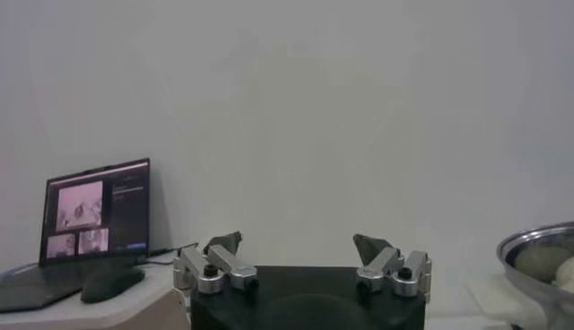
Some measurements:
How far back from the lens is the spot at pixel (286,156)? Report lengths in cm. 69.7 centimeters
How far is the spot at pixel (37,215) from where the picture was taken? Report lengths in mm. 884 millimeters
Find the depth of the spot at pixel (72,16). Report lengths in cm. 86.6 centimeters
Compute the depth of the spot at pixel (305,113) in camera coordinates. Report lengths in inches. 27.1 inches
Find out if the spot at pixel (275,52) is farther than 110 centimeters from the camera no
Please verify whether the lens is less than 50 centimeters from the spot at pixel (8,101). no
